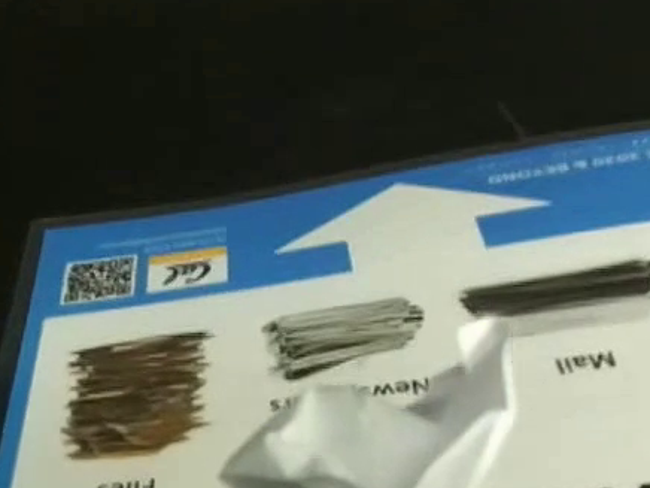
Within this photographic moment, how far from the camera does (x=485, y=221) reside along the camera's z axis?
1.374ft

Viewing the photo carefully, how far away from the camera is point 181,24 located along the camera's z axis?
640 millimetres

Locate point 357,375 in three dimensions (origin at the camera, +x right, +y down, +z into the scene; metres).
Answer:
(0.010, 0.042, 0.350)

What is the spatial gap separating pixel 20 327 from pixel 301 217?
0.391 ft

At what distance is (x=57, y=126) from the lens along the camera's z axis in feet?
1.799

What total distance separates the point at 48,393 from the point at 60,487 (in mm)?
49

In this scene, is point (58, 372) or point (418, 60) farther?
point (418, 60)

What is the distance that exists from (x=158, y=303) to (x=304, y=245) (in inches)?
2.40

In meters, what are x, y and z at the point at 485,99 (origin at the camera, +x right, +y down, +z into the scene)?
(0.068, -0.062, 0.506)

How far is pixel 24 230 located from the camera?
0.458 meters

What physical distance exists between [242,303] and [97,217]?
0.101 metres

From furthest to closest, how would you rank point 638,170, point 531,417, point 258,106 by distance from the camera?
point 258,106
point 638,170
point 531,417

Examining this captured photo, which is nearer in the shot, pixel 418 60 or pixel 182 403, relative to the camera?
pixel 182 403

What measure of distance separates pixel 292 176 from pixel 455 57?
125mm

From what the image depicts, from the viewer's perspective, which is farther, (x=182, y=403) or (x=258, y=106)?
(x=258, y=106)

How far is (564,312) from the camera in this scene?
36.6 cm

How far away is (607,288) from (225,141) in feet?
0.652

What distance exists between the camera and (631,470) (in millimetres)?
304

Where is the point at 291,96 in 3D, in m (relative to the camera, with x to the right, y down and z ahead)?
(-0.017, -0.070, 0.539)

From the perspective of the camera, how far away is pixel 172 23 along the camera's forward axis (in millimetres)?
647

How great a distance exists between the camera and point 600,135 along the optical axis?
0.464 metres

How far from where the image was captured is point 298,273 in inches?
15.92

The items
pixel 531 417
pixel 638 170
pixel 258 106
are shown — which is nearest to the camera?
pixel 531 417
